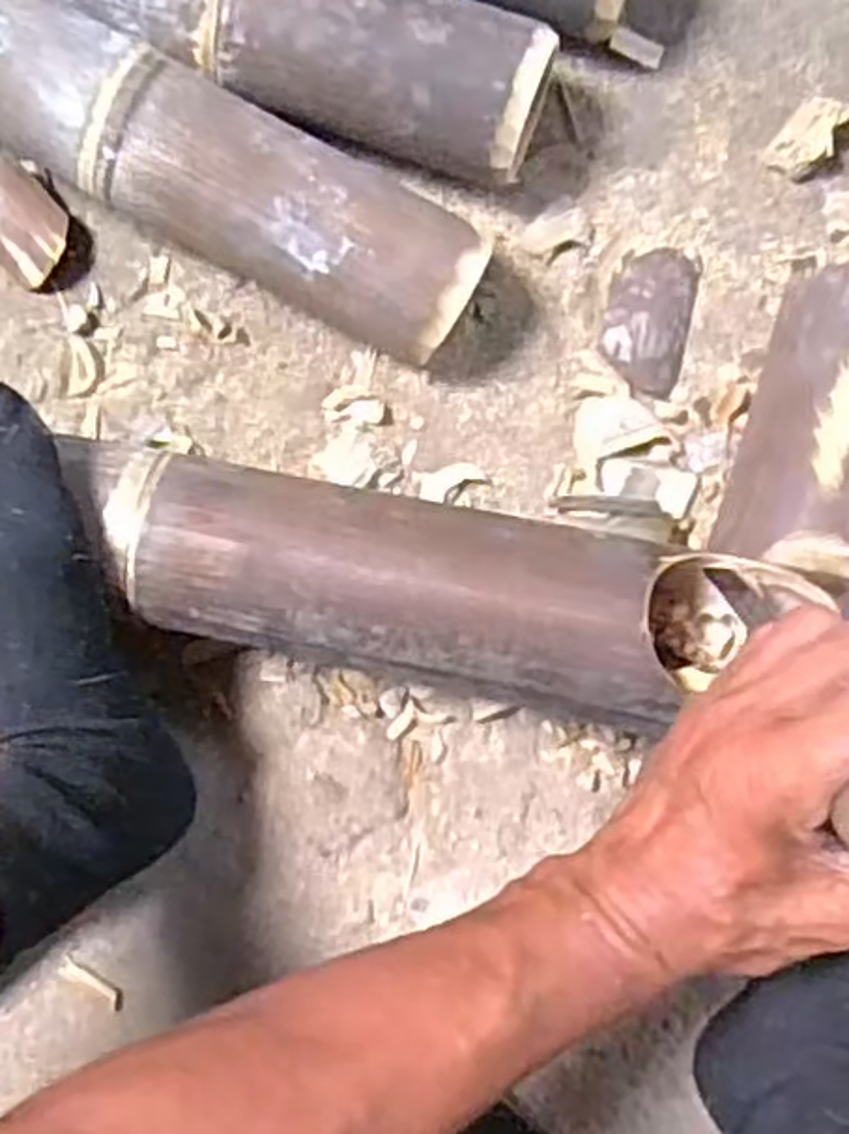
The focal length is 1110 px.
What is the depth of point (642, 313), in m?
0.537
